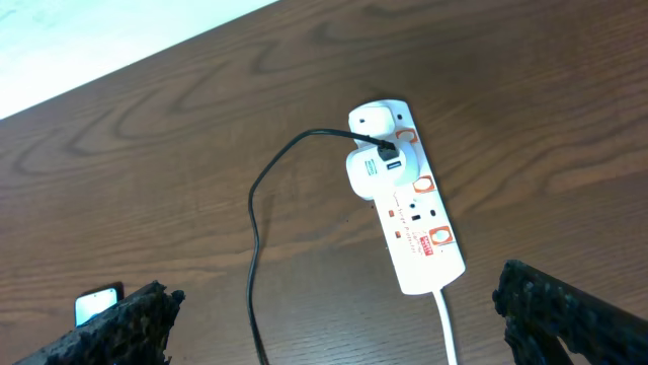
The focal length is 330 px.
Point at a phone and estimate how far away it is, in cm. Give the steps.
Pixel: (97, 299)
Endpoints: (75, 314), (121, 284)
Size in pixels = √((121 - 75)² + (314 - 284)²) = 55 px
Physical size ≈ 7.7 cm
Depth = focal length · physical size / size in pixels = 330 · 7.7 / 55 = 46.2 cm
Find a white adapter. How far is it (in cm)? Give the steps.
Pixel: (395, 181)
Endpoints: (387, 242), (448, 219)
Size in pixels = √((448 - 387)² + (242 - 219)²) = 65 px
Physical size ≈ 6.5 cm
Depth = focal length · physical size / size in pixels = 330 · 6.5 / 65 = 33.0 cm
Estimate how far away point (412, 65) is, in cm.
39.6
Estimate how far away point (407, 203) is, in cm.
33.8
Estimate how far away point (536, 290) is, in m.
0.08
